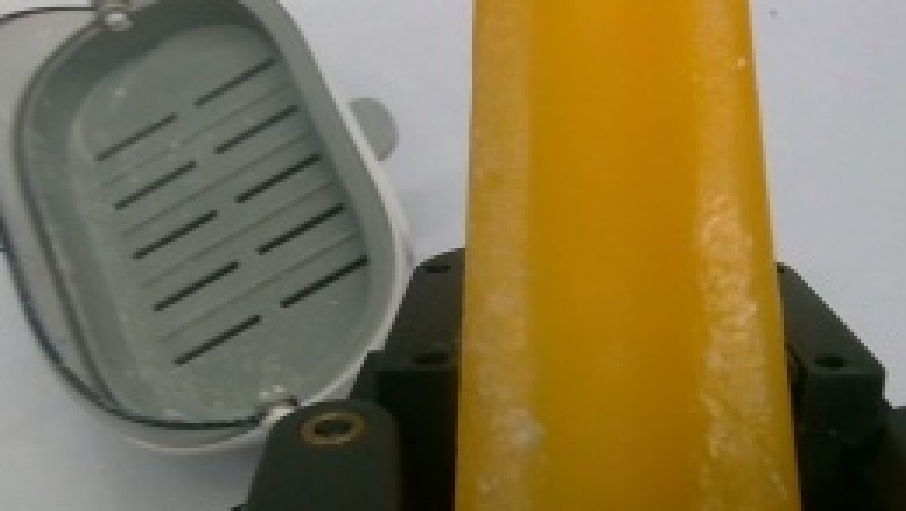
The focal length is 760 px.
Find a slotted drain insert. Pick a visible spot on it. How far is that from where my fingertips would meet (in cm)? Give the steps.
Where the fingertips would meet: pixel (583, 296), depth ≈ 10.8 cm
Slotted drain insert: pixel (183, 215), depth ≈ 19.9 cm
Forward = object depth − fingertip depth = 19.9 − 10.8 = 9.1 cm
Right of the fingertips ≈ -10.1 cm
Down from the fingertips ≈ -2.5 cm
Distance = √(forward² + right² + down²) = √(9.1² + (-10.1)² + (-2.5)²) = 13.8 cm
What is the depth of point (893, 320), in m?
0.253
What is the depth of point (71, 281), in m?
0.188
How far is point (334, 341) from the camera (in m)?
0.184
